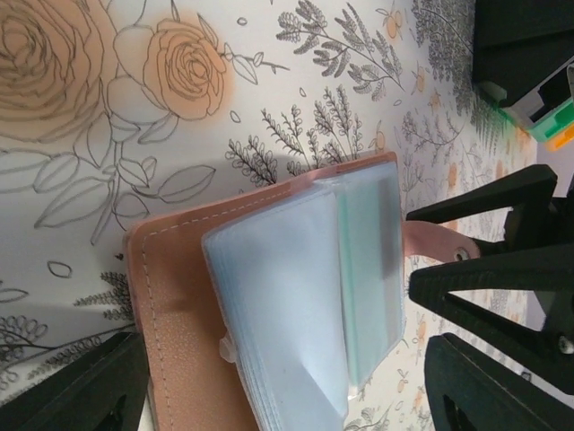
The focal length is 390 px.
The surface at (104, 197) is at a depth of 4 in.
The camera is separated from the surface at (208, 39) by 4 in.
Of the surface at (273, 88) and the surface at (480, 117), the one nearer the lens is the surface at (273, 88).
